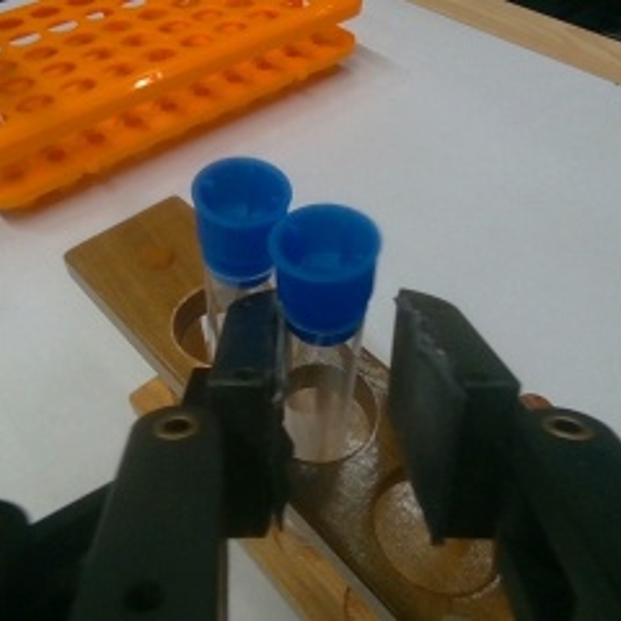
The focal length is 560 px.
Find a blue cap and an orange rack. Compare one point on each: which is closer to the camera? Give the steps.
Blue cap: pixel (324, 239), depth: about 7.6 cm
Orange rack: pixel (112, 73), depth: about 28.3 cm
Depths: 7.6 < 28.3
Answer: blue cap
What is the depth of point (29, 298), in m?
0.246
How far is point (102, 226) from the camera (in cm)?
27.5
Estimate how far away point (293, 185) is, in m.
0.290
